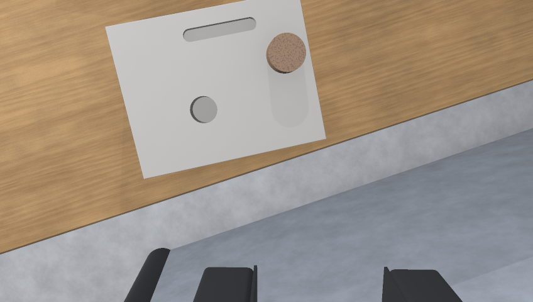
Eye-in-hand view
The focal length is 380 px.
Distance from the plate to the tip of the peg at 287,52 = 15 millimeters
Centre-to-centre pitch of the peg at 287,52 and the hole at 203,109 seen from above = 79 millimeters
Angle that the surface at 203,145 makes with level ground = 0 degrees
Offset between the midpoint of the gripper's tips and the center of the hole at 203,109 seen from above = 63 millimeters
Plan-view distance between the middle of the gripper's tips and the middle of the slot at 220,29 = 113 millimeters
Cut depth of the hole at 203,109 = 25 millimeters
